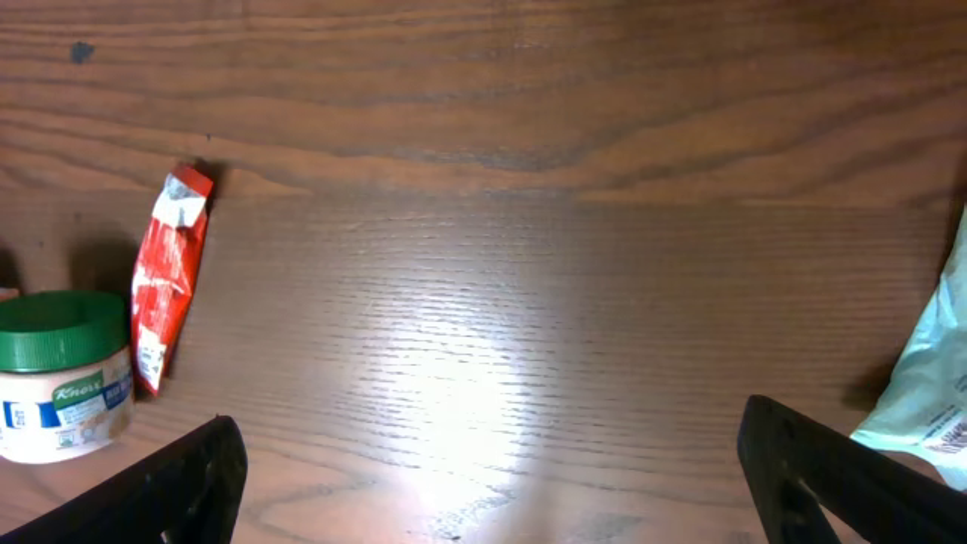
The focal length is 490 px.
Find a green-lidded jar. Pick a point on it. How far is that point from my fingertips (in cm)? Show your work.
Where the fingertips would meet: pixel (477, 449), depth ≈ 9.5 cm
Green-lidded jar: pixel (65, 361), depth ≈ 26.4 cm
Ahead = object depth − fingertip depth = 26.4 − 9.5 = 16.9 cm
Right of the fingertips ≈ -22.4 cm
Down from the fingertips ≈ 1.5 cm
Distance = √(ahead² + right² + down²) = √(16.9² + (-22.4)² + 1.5²) = 28.1 cm
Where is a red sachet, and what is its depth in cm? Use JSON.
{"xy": [169, 257], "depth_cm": 27.8}
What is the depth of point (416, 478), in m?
0.303
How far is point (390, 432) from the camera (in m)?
0.298
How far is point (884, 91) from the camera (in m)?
0.206
